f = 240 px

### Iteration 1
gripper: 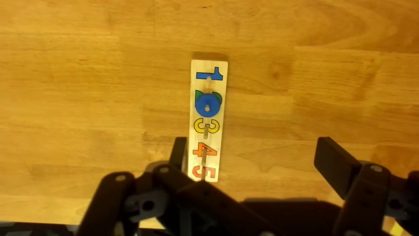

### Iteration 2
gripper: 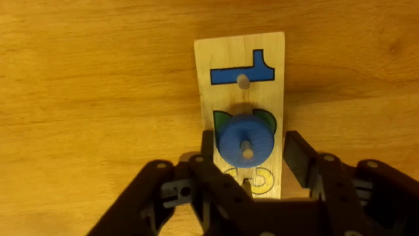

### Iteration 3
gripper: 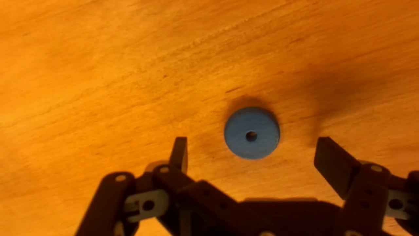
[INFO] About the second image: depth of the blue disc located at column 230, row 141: 6.1 inches
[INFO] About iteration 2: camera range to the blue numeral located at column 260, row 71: 5.9 inches
